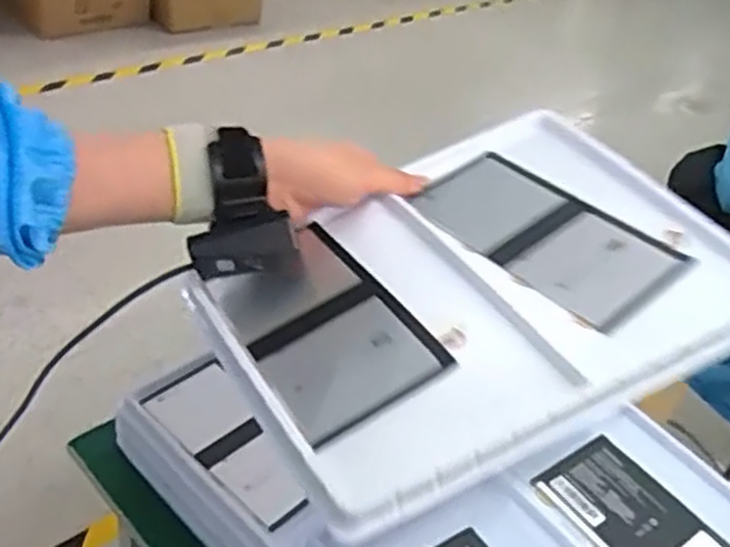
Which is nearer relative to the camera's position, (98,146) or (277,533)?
(98,146)

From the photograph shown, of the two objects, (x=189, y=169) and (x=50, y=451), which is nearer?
(x=189, y=169)

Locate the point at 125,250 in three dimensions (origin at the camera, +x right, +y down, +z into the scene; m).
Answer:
(-0.504, -0.048, 1.628)

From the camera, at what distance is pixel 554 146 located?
1.995 feet

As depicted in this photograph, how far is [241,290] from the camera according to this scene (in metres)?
0.540

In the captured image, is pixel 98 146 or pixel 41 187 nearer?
pixel 41 187

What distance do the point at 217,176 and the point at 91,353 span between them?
104.2cm

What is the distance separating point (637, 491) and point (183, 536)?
37.0cm

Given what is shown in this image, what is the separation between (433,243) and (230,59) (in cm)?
245.0

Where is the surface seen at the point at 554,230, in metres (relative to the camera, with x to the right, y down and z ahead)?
(0.131, -0.030, 0.549)

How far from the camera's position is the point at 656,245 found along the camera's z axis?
531 millimetres

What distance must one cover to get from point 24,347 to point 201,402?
3.117 feet

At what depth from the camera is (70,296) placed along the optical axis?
63.96 inches

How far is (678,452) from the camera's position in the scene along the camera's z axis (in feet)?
2.096

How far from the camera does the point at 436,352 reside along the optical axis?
17.51 inches

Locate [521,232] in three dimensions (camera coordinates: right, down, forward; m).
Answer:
(0.108, -0.028, 0.546)

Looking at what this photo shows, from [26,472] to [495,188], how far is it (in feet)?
3.312

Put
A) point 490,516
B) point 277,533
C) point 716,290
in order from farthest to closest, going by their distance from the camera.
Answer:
point 277,533, point 490,516, point 716,290

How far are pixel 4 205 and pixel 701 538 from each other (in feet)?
1.727

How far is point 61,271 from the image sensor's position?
5.330 ft

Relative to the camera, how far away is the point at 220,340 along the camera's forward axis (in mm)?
488

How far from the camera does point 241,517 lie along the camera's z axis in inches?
24.36

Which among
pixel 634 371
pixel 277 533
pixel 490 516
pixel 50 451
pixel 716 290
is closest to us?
pixel 634 371
